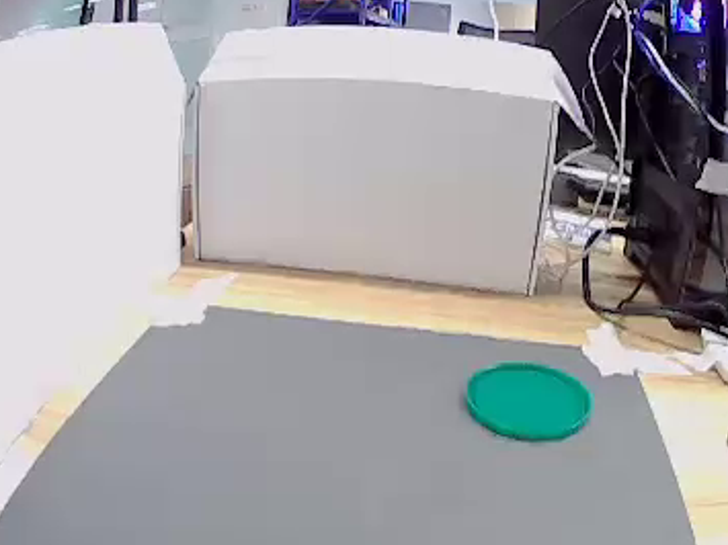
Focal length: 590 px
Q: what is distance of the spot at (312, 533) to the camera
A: 0.259 meters
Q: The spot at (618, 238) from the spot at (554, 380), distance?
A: 0.415 meters
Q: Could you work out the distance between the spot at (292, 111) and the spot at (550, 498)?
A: 0.390 meters
